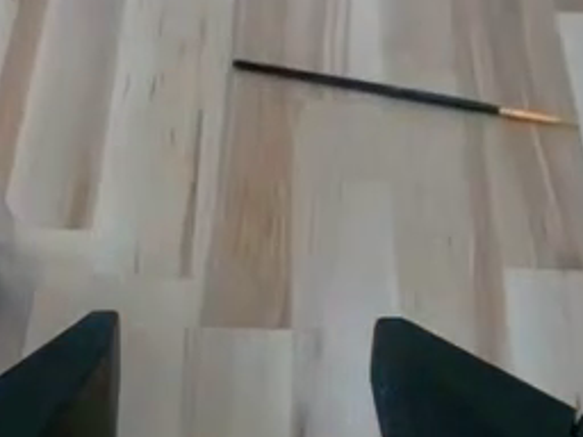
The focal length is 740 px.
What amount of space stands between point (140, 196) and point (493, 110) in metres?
0.171

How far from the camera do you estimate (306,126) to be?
0.358 m

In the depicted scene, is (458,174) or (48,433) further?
(458,174)

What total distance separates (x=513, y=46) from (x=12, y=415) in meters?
0.360

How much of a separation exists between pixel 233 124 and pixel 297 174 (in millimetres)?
41

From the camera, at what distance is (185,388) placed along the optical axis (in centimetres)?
29.5

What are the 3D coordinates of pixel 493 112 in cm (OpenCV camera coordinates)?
(9.3, -5.0, 36.5)

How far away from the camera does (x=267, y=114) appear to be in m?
0.361

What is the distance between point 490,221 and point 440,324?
55 millimetres

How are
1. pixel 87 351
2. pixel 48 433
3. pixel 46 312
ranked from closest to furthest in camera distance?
pixel 48 433 → pixel 87 351 → pixel 46 312

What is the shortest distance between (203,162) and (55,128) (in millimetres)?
77

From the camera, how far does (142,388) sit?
29.4 cm

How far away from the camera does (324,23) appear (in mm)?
390

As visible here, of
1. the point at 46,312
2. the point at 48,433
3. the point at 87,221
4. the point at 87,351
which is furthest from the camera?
the point at 87,221

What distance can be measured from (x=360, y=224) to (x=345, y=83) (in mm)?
77

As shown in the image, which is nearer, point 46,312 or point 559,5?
point 46,312

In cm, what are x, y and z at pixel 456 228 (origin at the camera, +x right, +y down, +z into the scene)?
(7.0, 0.5, 33.5)

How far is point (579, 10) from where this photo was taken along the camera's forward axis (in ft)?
1.306

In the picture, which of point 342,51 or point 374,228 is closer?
point 374,228

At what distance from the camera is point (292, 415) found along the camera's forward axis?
0.292 meters

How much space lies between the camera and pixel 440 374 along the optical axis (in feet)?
0.285

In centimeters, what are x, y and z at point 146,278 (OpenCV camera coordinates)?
(-6.4, 2.6, 31.7)

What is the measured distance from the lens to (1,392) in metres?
0.074
